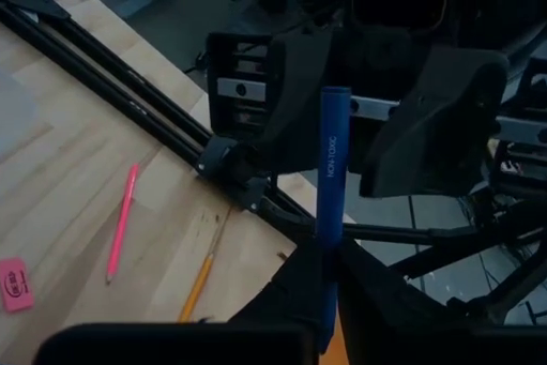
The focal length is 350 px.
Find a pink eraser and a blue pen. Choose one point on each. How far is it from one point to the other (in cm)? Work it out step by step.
Pink eraser: at (12, 274), depth ~ 31.7 cm
Blue pen: at (335, 96), depth ~ 8.9 cm
Offset across the image ~ 29.1 cm
Depth offset = 31.7 - 8.9 = 22.8 cm
Straight-line distance = sqrt(offset across the image**2 + depth offset**2) = sqrt(29.1**2 + 22.8**2) = 37.0 cm
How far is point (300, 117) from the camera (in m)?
0.135
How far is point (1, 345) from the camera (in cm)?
29.2
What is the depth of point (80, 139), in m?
0.436
